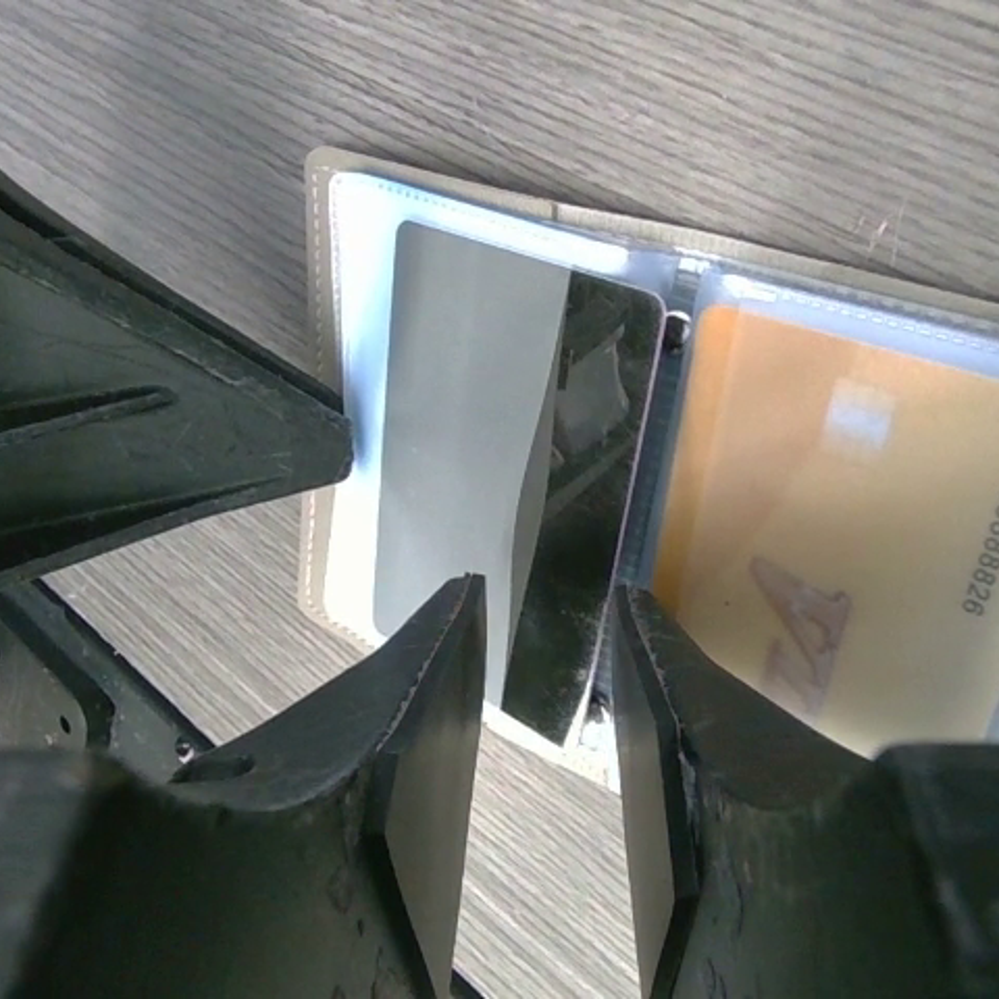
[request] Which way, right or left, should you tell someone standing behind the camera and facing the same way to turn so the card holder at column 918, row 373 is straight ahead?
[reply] right
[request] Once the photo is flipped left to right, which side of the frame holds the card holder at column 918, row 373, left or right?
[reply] left
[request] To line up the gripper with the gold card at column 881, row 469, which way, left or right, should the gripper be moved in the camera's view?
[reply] right
